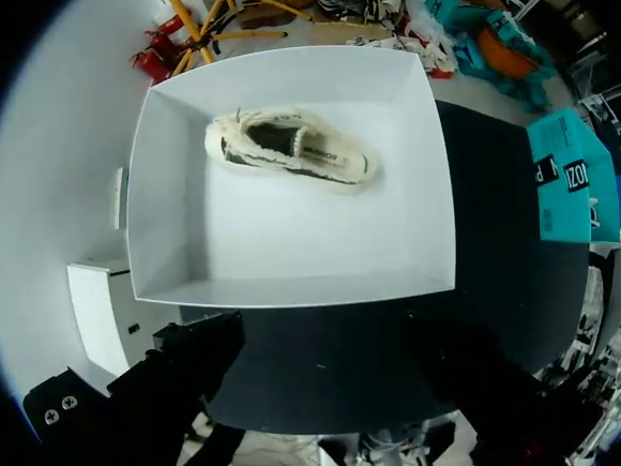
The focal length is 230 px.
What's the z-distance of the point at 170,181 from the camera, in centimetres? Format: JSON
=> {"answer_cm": 31}
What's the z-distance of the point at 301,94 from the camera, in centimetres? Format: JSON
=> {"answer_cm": 31}
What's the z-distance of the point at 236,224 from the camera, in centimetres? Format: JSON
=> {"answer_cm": 35}
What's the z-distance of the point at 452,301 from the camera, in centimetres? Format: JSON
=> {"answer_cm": 33}
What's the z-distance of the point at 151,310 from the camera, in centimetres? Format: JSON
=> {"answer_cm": 84}
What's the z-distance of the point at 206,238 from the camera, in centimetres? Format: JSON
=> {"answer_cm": 35}
